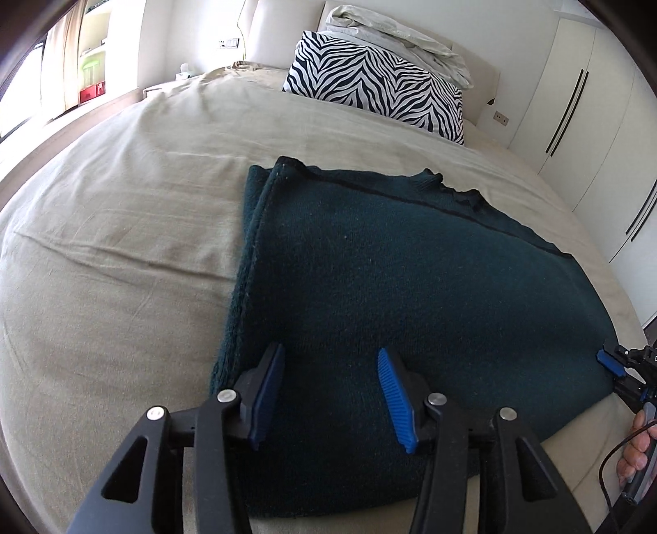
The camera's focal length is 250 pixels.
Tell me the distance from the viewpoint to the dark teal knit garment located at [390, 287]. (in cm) 14.9 centimeters.
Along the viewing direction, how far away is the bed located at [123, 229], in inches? 5.2 inches.
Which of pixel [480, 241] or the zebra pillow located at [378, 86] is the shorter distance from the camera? Pixel [480, 241].
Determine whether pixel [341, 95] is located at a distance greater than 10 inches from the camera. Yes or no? Yes.
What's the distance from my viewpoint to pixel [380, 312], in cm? 13.7 centimeters.
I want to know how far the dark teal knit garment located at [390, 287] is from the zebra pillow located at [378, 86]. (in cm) 72.8 centimeters.
